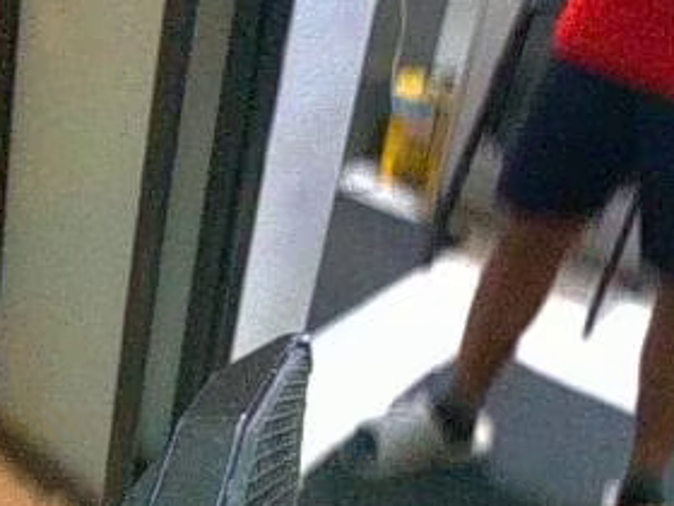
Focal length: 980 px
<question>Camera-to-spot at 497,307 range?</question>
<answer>Looks like 134.7 cm.</answer>
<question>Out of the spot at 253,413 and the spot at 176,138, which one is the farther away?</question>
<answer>Farther: the spot at 176,138</answer>
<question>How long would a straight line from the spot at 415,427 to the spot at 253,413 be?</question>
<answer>They're about 135.4 cm apart.</answer>
